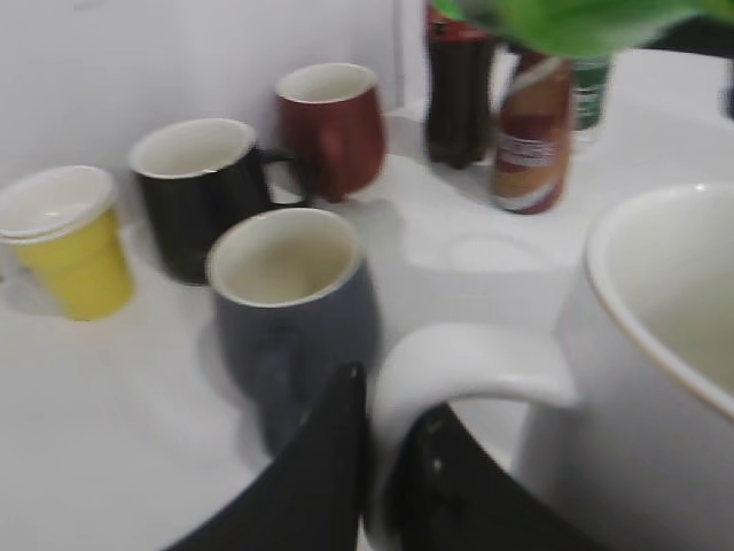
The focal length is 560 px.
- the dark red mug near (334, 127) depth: 43.0 centimetres
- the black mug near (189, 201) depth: 36.2 centimetres
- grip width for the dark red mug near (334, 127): 8.7 centimetres
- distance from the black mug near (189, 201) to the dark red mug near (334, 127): 12.8 centimetres
